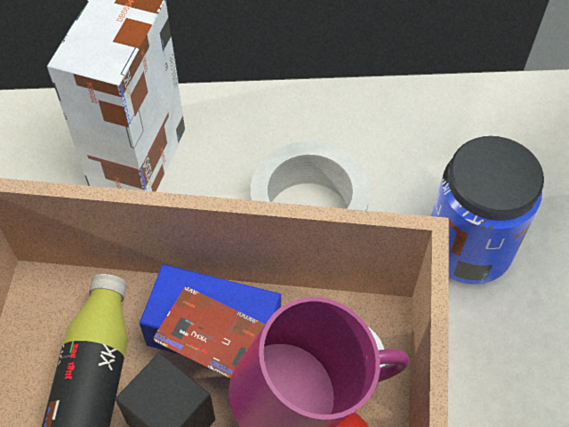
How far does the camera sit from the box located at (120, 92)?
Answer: roughly 66.8 cm
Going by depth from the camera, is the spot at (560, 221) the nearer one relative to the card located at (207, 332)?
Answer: no
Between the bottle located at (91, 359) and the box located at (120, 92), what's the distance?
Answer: roughly 20.9 cm
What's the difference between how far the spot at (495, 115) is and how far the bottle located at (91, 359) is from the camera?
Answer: roughly 19.6 cm
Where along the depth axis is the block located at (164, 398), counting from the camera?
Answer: roughly 64.6 cm
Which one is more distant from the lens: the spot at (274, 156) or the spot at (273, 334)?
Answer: the spot at (274, 156)
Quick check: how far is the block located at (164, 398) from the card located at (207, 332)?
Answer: roughly 6.5 cm
